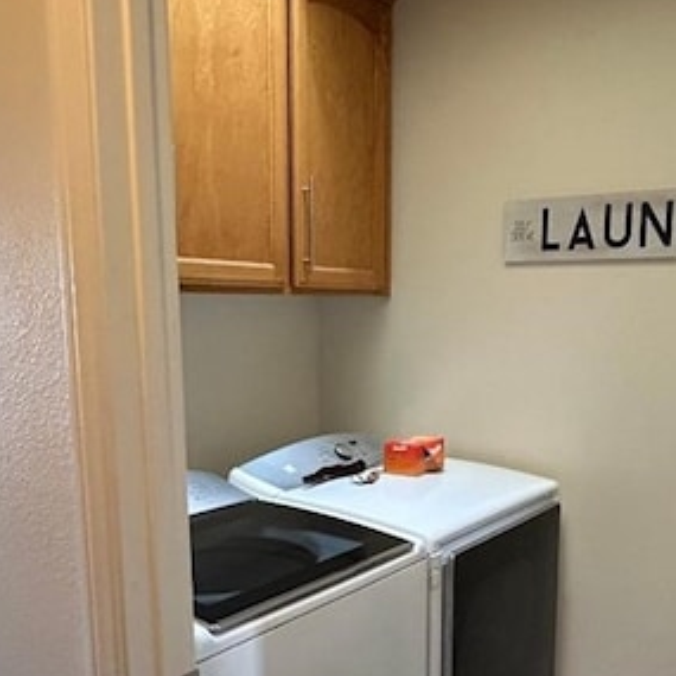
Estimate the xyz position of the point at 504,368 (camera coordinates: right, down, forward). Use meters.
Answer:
(0.49, 0.10, 2.36)

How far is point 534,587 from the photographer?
2147mm

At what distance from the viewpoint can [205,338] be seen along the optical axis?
7.77 feet

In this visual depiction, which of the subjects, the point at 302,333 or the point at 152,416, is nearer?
the point at 152,416

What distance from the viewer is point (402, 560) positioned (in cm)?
164

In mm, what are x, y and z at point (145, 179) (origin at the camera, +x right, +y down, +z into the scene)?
(-235, -190, 1083)

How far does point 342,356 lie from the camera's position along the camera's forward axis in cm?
268

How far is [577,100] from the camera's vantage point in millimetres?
2218

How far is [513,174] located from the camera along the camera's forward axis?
7.62ft

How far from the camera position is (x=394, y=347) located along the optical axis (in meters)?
2.56

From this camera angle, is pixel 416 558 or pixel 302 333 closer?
pixel 416 558

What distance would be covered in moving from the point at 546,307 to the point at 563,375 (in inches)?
7.9

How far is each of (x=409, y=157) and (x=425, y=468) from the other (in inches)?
36.6

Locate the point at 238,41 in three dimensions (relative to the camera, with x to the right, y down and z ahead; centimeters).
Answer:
(-21, -65, 198)

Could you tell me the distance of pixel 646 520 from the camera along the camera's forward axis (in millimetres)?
2152

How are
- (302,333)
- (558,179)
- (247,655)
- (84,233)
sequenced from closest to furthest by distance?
(84,233) → (247,655) → (558,179) → (302,333)

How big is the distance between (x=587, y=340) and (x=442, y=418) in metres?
0.51

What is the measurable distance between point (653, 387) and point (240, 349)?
3.91 feet

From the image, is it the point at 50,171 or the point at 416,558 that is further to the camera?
the point at 416,558

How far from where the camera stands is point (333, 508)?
1897 mm

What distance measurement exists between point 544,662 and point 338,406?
1041 millimetres

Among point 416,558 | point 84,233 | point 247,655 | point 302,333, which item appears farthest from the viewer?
point 302,333

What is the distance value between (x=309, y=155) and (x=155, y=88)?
3.67 ft
